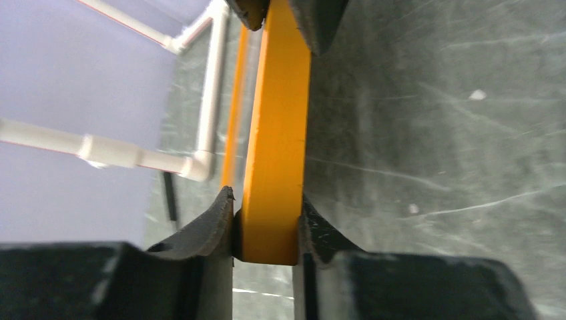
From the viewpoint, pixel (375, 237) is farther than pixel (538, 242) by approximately 76 mm.
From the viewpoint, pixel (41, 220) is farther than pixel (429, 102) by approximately 248 mm.
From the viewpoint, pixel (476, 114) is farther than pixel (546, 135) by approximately 33 mm.
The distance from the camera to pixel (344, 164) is 306 mm.
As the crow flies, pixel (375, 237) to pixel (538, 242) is 113 mm.
